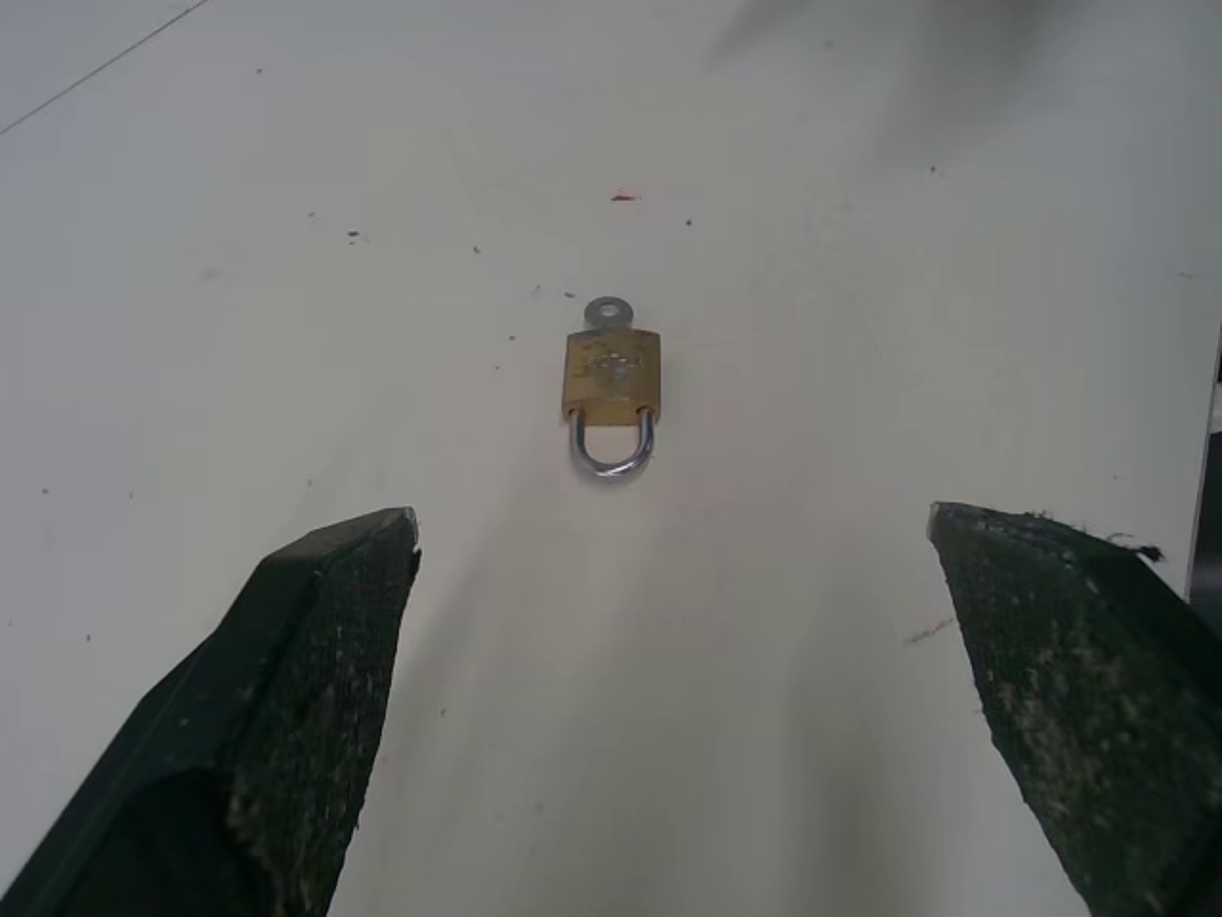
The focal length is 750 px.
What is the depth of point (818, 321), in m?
0.18
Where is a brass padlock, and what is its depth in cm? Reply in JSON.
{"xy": [613, 362], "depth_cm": 16.9}
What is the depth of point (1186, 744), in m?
0.06
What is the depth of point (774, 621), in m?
0.14
